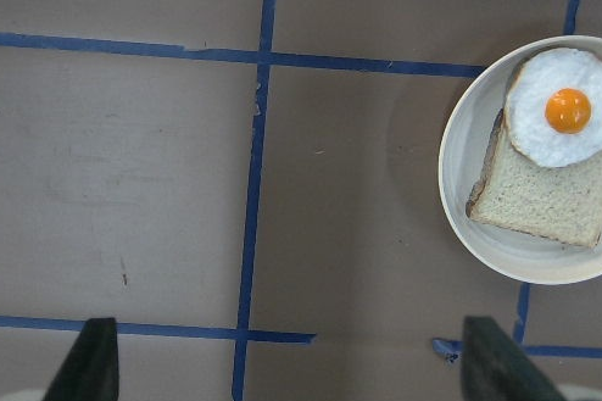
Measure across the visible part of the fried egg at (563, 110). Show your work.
Real size ≈ 9.0 cm
Opposite edges: (532, 58), (590, 156)
Size in the image = √((590 - 532)² + (156 - 58)²) = 114 px
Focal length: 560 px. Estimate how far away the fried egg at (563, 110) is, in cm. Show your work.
Distance = focal length × real size / size in the image = 560 × 9.0 / 114 = 44.2 cm
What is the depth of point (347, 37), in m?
0.444
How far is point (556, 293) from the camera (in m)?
0.482
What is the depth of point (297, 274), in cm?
47.6
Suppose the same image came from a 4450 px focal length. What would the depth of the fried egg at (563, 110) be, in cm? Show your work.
Distance = focal length × real size / size in the image = 4450 × 9.0 / 114 = 351.3 cm
